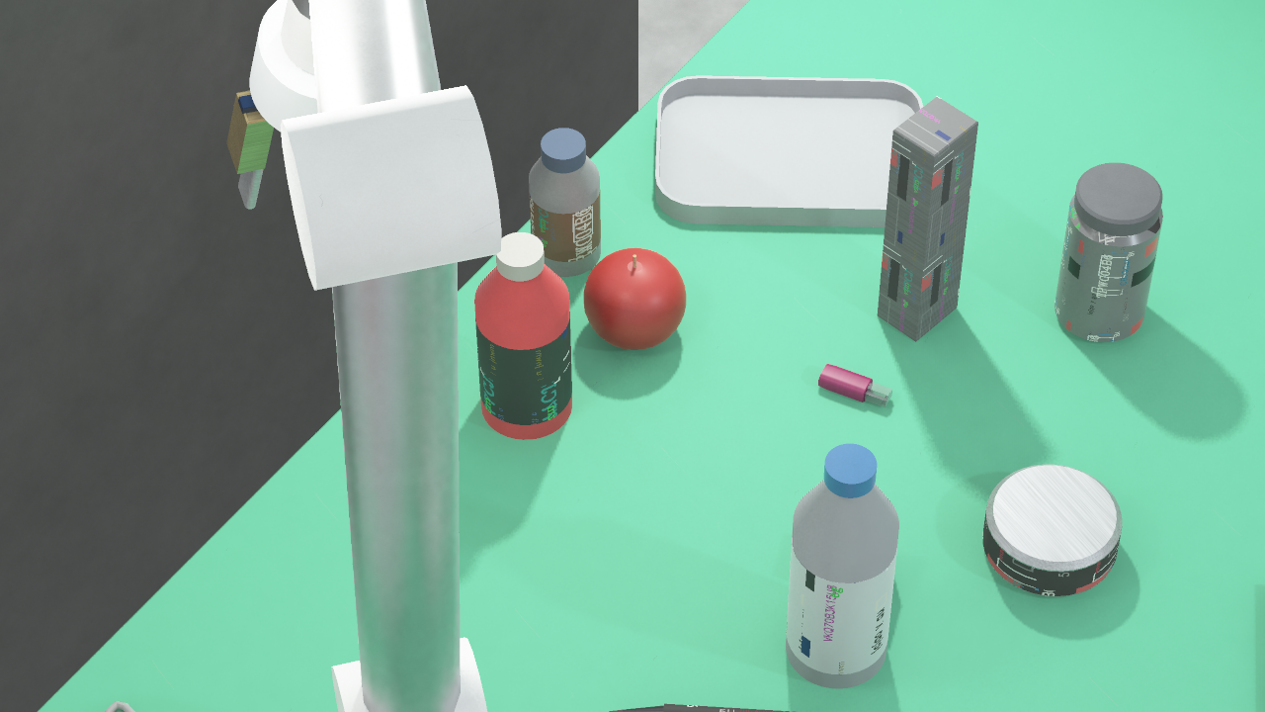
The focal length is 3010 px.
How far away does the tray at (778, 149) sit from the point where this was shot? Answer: About 2.14 m
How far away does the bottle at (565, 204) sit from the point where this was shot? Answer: About 2.01 m
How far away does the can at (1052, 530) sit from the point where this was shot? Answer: About 1.88 m
